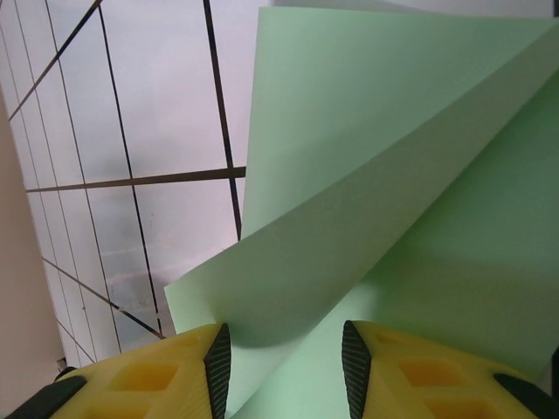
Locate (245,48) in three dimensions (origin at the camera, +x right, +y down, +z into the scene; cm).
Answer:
(-1.1, -5.4, 11.3)

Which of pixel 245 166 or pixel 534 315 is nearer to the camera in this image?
pixel 534 315

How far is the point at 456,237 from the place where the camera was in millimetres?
77

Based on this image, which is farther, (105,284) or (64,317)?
(64,317)

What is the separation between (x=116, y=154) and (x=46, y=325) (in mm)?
553

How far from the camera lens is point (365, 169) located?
0.080m

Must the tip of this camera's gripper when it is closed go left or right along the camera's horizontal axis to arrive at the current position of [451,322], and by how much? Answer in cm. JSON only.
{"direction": "right", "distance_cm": 3.9}

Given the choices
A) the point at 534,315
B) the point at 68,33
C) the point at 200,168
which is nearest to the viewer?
the point at 534,315

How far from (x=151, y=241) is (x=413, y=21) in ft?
0.568

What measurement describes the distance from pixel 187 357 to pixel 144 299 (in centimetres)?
17.6

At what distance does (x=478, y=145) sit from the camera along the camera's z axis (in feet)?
0.224

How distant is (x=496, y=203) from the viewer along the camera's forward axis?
7.0 centimetres

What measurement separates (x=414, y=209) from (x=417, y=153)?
0.012 metres

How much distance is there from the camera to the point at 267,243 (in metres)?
0.093

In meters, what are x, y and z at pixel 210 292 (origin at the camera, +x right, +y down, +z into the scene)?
(-0.020, 0.024, 0.102)

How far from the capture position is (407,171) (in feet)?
0.249

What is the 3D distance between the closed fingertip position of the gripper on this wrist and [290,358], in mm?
40

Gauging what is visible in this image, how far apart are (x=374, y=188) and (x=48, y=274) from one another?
57.0cm

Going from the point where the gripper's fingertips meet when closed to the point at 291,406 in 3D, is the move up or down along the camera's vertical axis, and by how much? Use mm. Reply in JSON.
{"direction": "down", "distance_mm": 41}

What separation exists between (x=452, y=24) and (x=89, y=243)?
1.032 feet

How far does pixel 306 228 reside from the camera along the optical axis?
88mm

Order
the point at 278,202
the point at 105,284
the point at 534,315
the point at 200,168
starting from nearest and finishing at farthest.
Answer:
1. the point at 534,315
2. the point at 278,202
3. the point at 200,168
4. the point at 105,284

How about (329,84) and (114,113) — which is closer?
(329,84)

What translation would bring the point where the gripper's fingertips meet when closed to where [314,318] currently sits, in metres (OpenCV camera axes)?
(0.008, -0.005, 0.003)

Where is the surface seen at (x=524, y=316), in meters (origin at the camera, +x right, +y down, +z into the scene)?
(0.050, 0.021, 0.070)

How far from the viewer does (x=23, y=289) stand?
57.9 centimetres

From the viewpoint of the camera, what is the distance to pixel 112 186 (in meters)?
0.231
